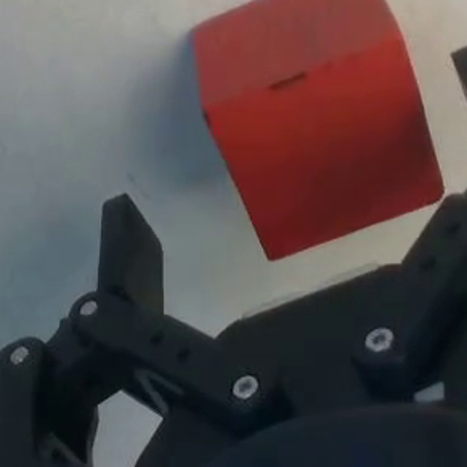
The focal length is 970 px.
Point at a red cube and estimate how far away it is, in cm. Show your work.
Position in the image: (308, 85)
Edge pixels: (220, 149), (412, 72)
Size in the image = √((412 − 220)² + (149 − 72)²) = 207 px
True size ≈ 4.8 cm
Depth = focal length × true size / size in the image = 970 × 4.8 / 207 = 22.5 cm
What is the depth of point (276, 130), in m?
0.233
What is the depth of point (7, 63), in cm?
27.8
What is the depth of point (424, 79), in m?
0.283
